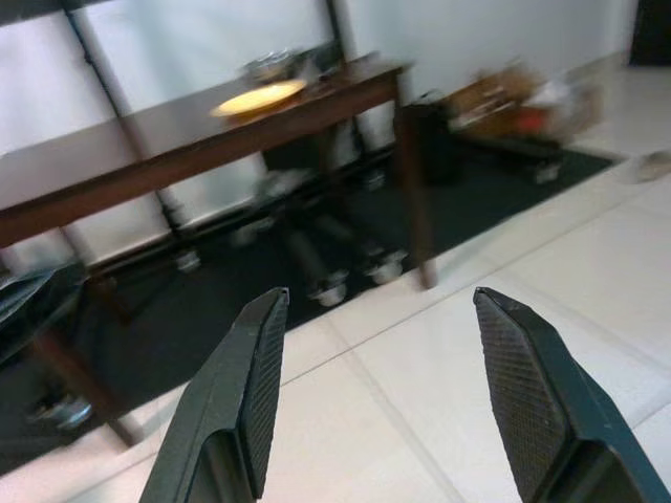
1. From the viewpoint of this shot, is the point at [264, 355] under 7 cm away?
no
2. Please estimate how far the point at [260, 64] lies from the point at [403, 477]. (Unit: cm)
That's roughly 100.4 cm.
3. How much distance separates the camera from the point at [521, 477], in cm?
7.9 cm.
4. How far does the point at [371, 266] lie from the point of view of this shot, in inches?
That's 48.8 in.
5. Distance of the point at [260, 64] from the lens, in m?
Somewhere near 1.087 m.
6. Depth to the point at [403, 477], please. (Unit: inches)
Approximately 31.3 in.
